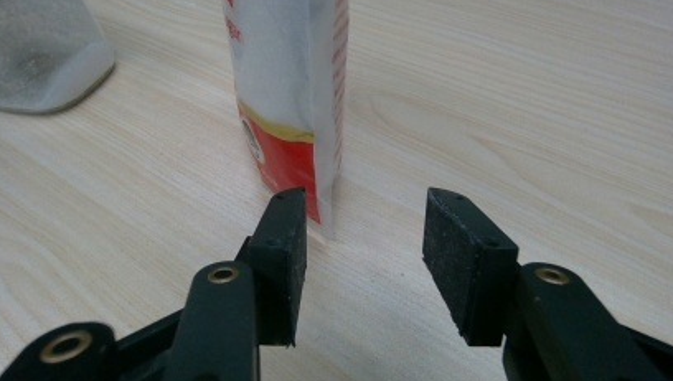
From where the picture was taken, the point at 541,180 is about 7.7 inches away.
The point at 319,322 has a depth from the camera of 5.7 inches.
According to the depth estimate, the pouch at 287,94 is 4.3 inches from the camera.
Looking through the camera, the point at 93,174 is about 7.4 inches away.
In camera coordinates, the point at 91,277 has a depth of 6.0 inches.
